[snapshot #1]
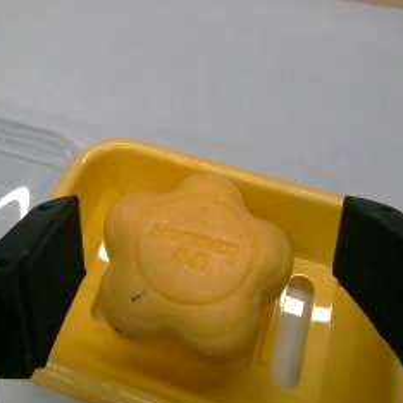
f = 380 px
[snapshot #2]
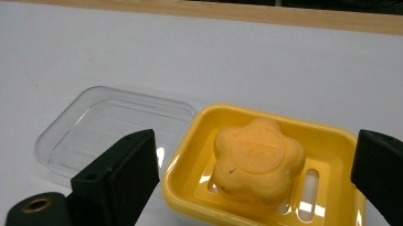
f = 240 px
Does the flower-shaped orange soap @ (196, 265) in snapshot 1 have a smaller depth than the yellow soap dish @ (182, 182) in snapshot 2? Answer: Yes.
